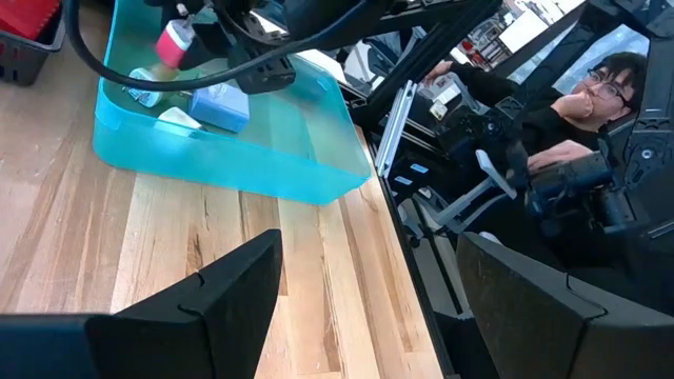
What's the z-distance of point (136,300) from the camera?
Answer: Approx. 22.2 cm
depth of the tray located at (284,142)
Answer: Approx. 42.4 cm
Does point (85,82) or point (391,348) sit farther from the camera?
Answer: Point (391,348)
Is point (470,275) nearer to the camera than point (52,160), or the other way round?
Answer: Point (470,275)
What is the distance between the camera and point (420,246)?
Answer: Approx. 238.7 cm
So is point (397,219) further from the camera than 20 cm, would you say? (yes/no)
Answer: Yes
